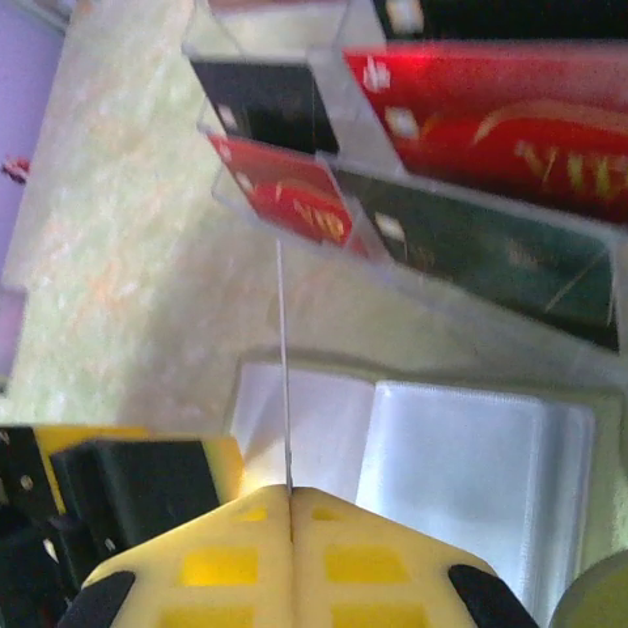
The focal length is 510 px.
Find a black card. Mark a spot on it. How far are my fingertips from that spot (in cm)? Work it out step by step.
Where the fingertips would meet: at (291, 514), depth: about 9.3 cm
Black card: at (544, 271), depth: about 13.4 cm
Ahead = object depth - fingertip depth = 13.4 - 9.3 = 4.1 cm
Right of the fingertips: about 6.8 cm
Down from the fingertips: about -4.8 cm
Distance = sqrt(ahead^2 + right^2 + down^2) = sqrt(4.1^2 + 6.8^2 + (-4.8)^2) = 9.3 cm
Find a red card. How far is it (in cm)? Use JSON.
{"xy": [288, 189], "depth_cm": 21.1}
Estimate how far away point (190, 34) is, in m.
0.392
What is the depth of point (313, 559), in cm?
6.6
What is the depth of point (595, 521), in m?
0.137
